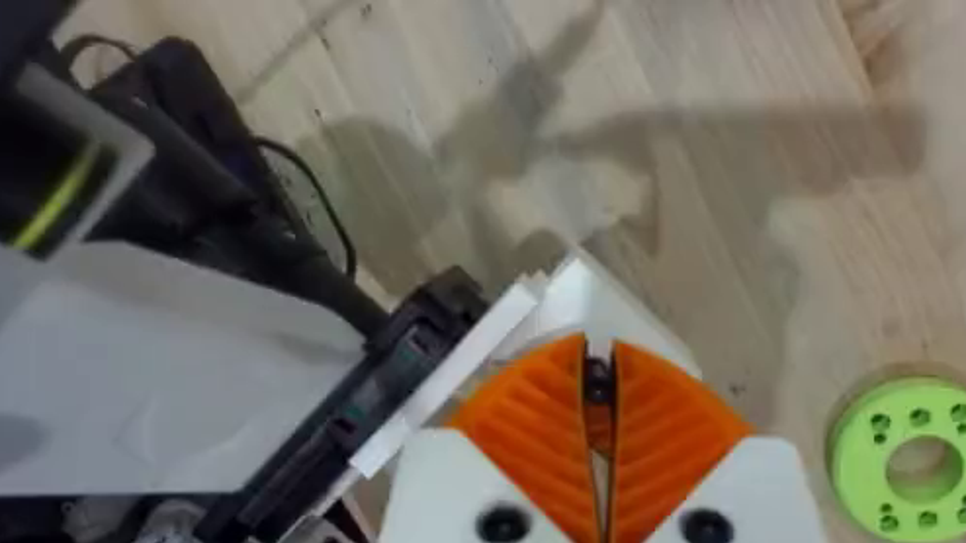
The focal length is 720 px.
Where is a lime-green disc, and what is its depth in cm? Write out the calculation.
Location: (914, 506)
Edge pixels: (922, 377), (922, 542)
Span in the image = 542 − 377 = 165 px
True span ≈ 8.9 cm
Depth = focal length × true span / span in the image = 720 × 8.9 / 165 = 38.8 cm
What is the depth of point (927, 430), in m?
0.358
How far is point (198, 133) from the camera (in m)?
0.361
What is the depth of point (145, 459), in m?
0.167
